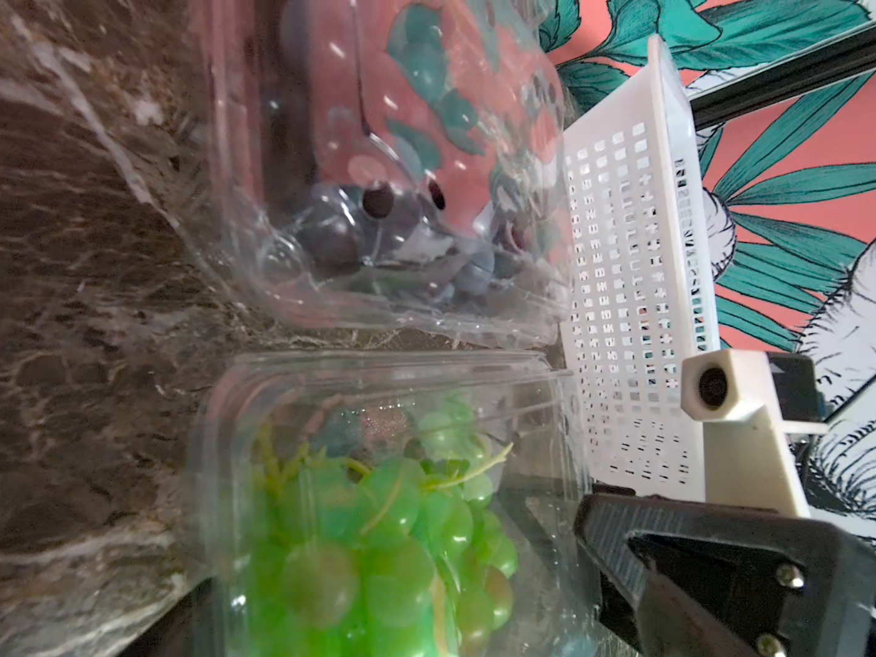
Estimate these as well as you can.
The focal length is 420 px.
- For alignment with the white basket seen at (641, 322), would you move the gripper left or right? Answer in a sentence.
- The white basket seen at (641, 322) is positioned to the gripper's right.
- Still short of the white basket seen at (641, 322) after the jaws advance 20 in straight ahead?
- No
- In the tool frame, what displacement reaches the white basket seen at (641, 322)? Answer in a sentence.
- The hand-frame displacement from the fingertips to the white basket seen at (641, 322) is 6.1 in right, 1.1 in down and 8.9 in forward.
